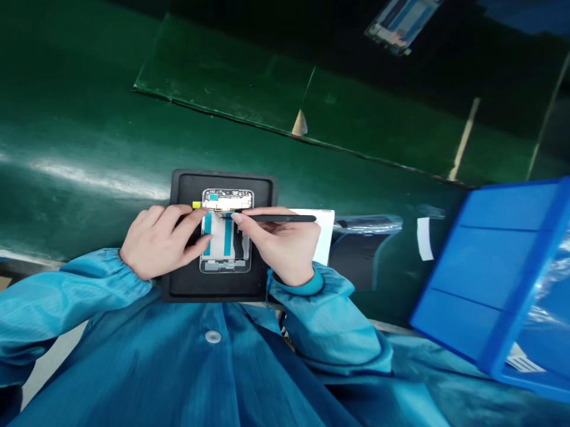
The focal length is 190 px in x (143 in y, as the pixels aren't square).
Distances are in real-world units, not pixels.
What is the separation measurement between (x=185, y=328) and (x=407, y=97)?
59.3 centimetres

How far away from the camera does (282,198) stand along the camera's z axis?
334 mm

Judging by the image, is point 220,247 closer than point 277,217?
No

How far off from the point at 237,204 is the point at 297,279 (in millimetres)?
141

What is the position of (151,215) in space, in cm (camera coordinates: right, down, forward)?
(-14.4, 0.4, 17.9)

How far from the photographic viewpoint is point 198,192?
24.8 cm

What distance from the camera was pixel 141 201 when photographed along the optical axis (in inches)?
8.50

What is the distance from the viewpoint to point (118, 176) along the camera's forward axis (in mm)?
196

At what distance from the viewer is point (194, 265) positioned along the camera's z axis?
25.2cm

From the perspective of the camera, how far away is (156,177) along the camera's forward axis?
22.4 centimetres

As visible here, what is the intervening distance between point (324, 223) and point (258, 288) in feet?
0.549

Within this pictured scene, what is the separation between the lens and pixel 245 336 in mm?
262

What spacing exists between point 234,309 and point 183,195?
0.260 m

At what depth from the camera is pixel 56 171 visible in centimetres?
15.2

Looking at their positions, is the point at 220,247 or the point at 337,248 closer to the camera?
the point at 220,247

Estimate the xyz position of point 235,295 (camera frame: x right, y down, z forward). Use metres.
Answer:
(-0.067, 0.157, 0.276)

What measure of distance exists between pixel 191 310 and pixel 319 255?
0.772 feet

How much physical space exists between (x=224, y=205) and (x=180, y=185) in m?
0.073

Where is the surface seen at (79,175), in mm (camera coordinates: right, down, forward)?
(-263, -69, 168)

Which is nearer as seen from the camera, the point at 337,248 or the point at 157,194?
the point at 157,194

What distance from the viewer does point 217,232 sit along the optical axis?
0.864ft
